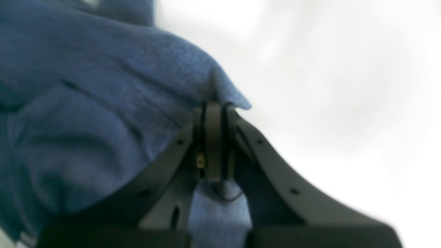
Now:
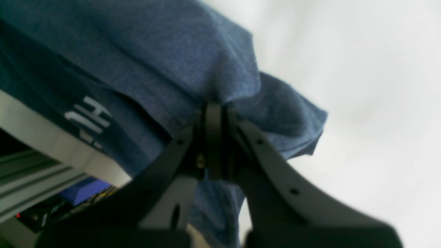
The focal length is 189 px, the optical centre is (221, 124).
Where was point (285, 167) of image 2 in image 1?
on the gripper
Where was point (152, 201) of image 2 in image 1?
on the gripper
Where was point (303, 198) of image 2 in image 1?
on the gripper
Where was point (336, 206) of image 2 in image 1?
on the gripper
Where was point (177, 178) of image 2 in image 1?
on the gripper
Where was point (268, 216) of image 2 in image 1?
on the gripper
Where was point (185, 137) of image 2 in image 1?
on the gripper
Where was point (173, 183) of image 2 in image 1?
on the gripper
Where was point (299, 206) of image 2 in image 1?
on the gripper
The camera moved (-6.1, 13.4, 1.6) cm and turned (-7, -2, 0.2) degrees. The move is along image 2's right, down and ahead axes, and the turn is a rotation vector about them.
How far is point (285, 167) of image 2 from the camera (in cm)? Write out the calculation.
Same point in image 1: it moves with the camera, so can't triangulate
Depth ≈ 6.8 cm
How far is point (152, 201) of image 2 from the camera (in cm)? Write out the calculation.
Same point in image 1: it moves with the camera, so can't triangulate
Depth ≈ 5.4 cm
